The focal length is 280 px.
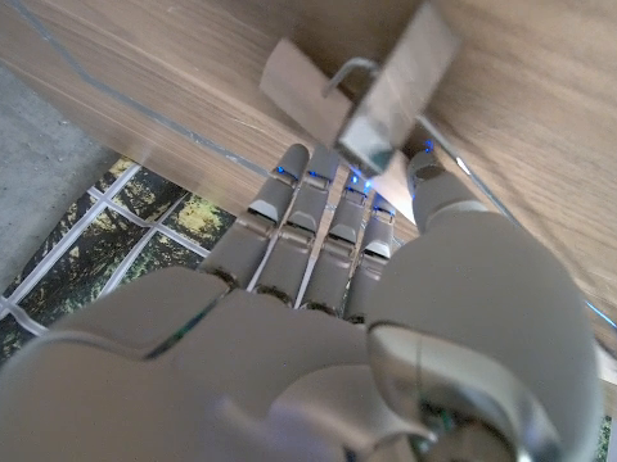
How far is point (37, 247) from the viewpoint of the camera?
50.2 centimetres

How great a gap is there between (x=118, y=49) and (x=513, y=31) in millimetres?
203

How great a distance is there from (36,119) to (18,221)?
141 mm

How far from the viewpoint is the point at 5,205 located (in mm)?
467

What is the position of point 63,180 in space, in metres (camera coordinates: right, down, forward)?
(-0.382, -0.073, 0.508)

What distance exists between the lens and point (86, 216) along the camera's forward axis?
51.7cm

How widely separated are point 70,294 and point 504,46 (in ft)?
1.94

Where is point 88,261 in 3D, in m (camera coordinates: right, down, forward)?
(-0.340, 0.045, 0.495)

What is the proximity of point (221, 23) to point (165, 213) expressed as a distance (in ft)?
1.48

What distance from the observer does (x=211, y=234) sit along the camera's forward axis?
0.51m

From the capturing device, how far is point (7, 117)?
44.1cm

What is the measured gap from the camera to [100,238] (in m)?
0.51

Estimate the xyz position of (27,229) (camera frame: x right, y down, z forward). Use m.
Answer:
(-0.419, -0.002, 0.491)

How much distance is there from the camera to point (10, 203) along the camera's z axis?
470 millimetres

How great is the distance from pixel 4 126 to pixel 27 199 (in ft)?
0.31

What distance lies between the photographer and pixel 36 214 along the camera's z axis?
0.50 meters

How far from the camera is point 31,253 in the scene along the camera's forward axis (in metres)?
0.50

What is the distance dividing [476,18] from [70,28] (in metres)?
0.23
